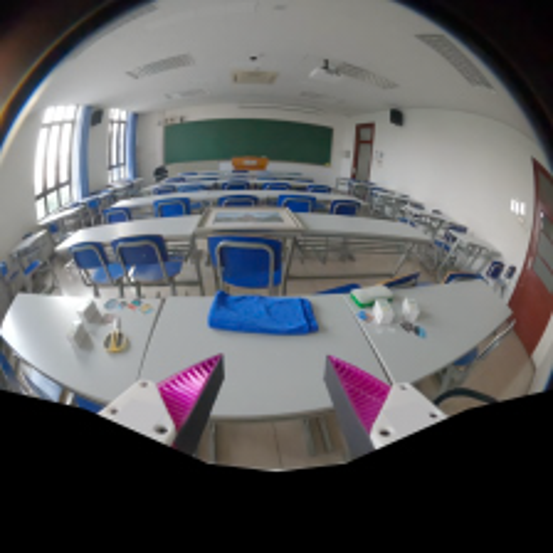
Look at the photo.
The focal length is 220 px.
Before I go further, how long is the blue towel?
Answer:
Approximately 30 cm.
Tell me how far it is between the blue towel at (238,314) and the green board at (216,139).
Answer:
It comes to 681 cm.
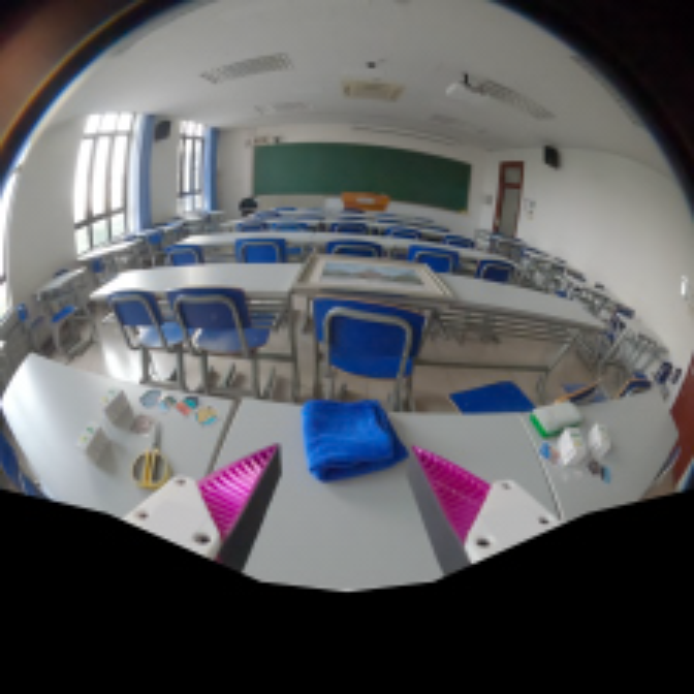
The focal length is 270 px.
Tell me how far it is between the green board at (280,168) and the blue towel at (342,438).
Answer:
It comes to 697 cm.
